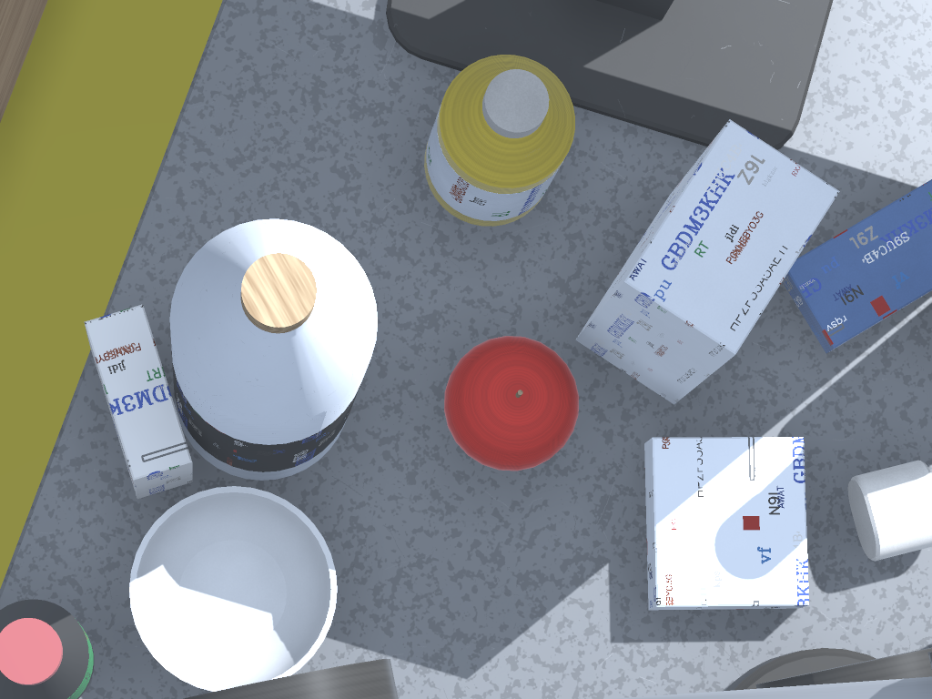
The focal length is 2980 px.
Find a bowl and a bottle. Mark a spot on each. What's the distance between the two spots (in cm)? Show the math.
Bowl: at (233, 588), depth ≈ 147.1 cm
Bottle: at (269, 346), depth ≈ 121.1 cm
Gap in the image plane ≈ 12.4 cm
Depth gap = 147.1 - 121.1 = 26.0 cm
Straight-line distance = sqrt(gap in the image plane^2 + depth gap^2) = sqrt(12.4^2 + 26.0^2) = 28.8 cm
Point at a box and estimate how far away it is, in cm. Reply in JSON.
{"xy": [708, 264], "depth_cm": 133.9}
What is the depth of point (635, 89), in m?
1.520
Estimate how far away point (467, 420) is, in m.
1.447
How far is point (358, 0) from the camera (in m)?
1.525
